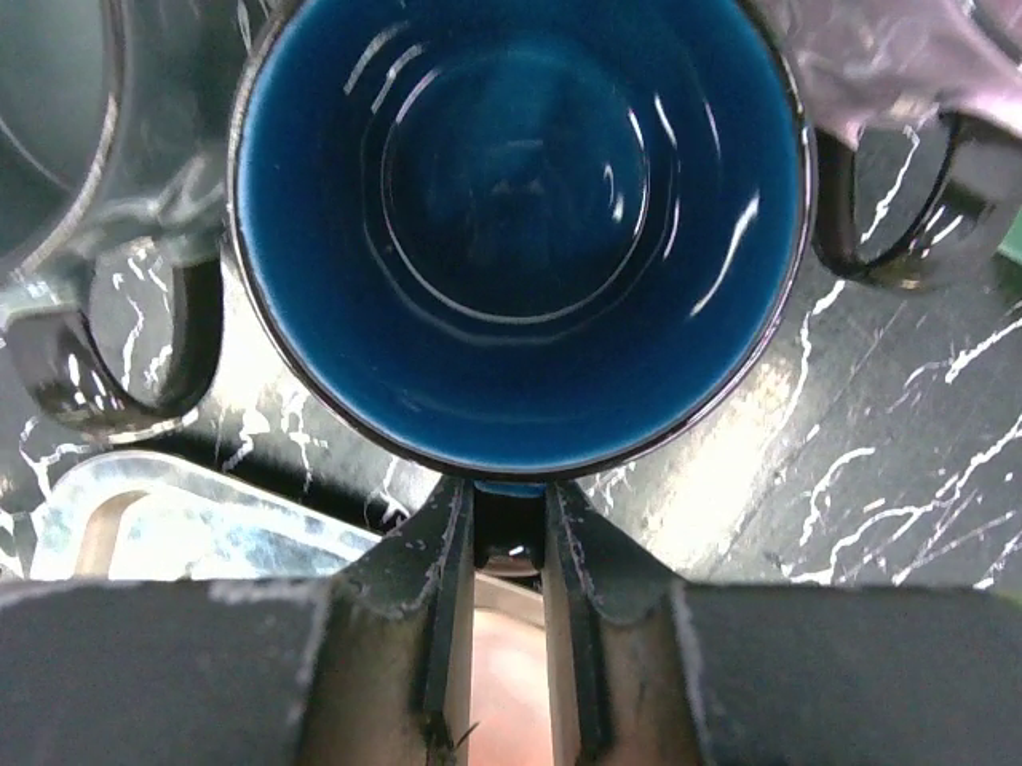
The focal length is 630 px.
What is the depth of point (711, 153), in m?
0.11
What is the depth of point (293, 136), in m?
0.10
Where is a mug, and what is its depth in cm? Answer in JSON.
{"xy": [519, 219], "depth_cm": 14.5}
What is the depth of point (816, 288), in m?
0.18
